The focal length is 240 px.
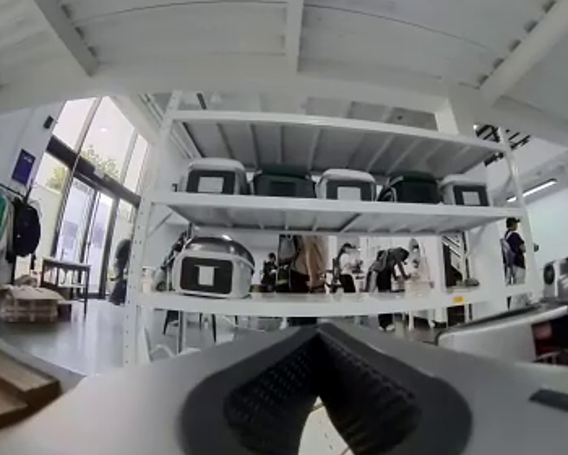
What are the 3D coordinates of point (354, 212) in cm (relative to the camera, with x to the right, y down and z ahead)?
(30.0, -6.4, 100.9)

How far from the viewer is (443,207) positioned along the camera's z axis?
977 mm

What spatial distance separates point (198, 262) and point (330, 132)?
881mm

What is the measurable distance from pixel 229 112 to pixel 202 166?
0.280 metres

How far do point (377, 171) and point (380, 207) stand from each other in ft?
2.316

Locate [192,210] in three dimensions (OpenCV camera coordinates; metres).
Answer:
(-0.444, -0.079, 1.152)

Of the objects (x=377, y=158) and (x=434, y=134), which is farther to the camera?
(x=377, y=158)

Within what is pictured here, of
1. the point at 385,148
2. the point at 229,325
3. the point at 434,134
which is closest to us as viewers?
the point at 434,134

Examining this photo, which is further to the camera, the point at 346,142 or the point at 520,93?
the point at 520,93

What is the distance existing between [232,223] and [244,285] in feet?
1.545

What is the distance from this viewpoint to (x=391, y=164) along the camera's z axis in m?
1.469

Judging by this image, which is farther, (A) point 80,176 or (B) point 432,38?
(A) point 80,176

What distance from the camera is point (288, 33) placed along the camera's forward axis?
4.409ft

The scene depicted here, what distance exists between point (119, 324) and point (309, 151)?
4123mm

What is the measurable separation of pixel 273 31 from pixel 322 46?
15.79 inches

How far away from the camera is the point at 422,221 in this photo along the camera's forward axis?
1.147 metres

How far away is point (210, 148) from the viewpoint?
1.394 metres

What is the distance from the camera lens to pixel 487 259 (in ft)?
4.577

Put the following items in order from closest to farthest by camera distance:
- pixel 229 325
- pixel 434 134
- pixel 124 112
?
pixel 434 134, pixel 229 325, pixel 124 112

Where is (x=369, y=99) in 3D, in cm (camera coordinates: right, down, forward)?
(72.5, -109.7, 186.1)

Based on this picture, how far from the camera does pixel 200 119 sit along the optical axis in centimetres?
105.0

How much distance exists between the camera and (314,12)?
1.321 m

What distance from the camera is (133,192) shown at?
16.610 ft
